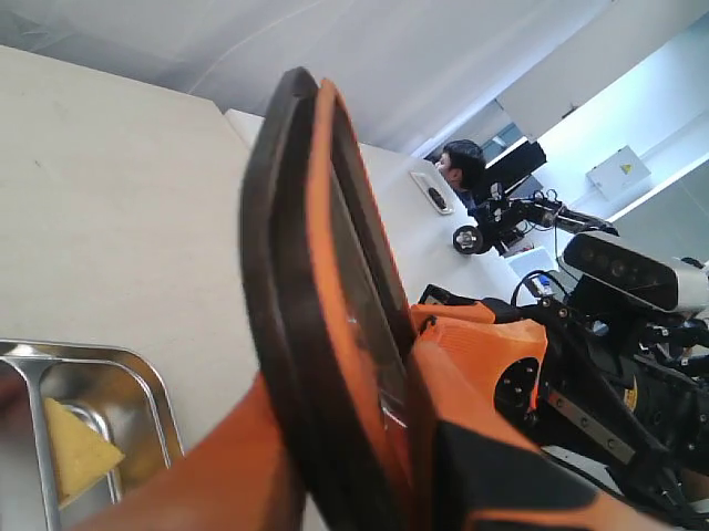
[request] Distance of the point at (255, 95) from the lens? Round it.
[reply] 44in.
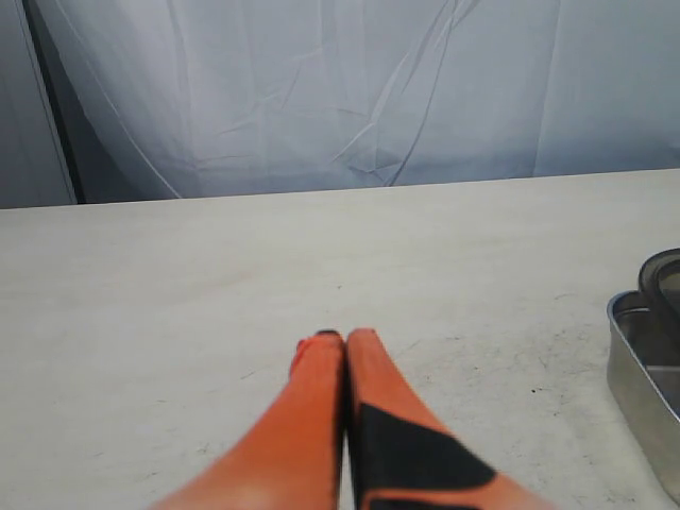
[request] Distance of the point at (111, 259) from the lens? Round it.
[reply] 21in.
